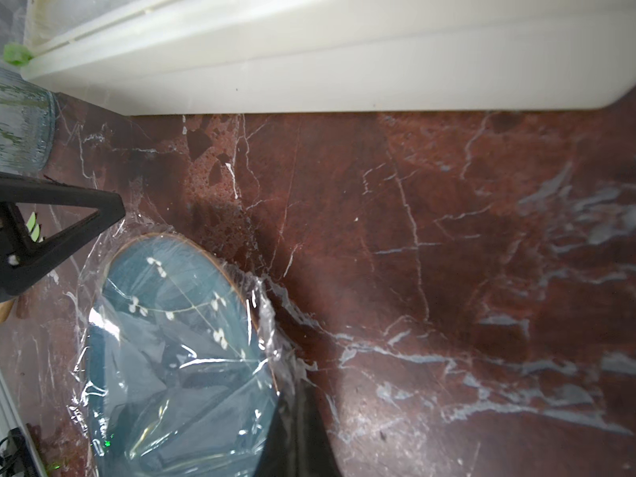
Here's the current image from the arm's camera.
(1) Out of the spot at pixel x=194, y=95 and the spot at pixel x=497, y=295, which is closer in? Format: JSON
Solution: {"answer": "spot at pixel x=497, y=295"}
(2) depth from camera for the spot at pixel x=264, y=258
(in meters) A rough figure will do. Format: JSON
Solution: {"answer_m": 0.17}
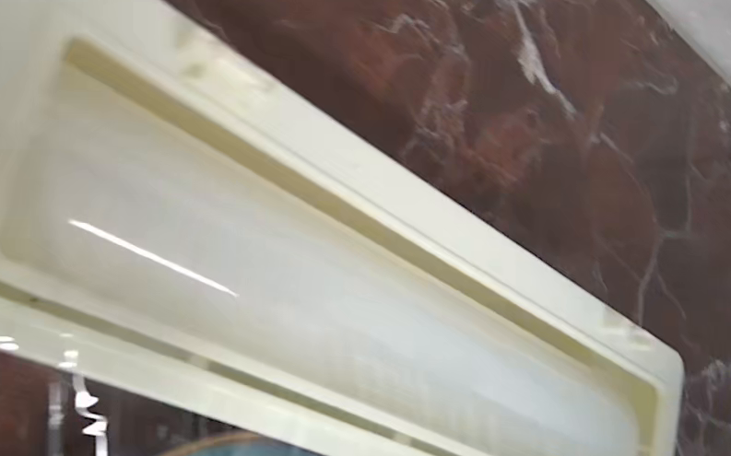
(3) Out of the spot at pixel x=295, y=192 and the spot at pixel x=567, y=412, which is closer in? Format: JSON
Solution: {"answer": "spot at pixel x=295, y=192"}
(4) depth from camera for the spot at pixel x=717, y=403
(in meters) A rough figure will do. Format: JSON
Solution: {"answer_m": 0.59}
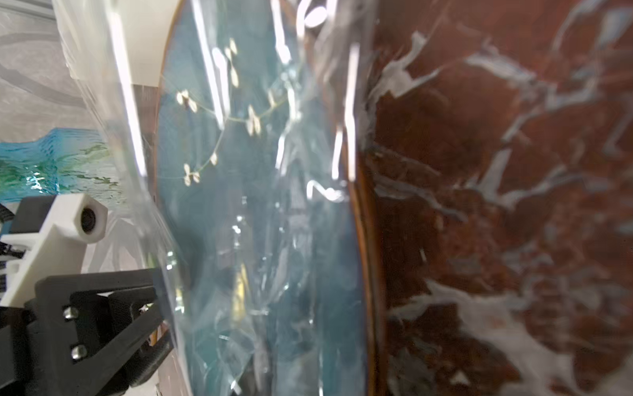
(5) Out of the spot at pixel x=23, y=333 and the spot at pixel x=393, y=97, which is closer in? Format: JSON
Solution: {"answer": "spot at pixel x=393, y=97"}
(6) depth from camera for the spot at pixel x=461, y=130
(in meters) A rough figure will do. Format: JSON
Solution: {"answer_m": 0.07}
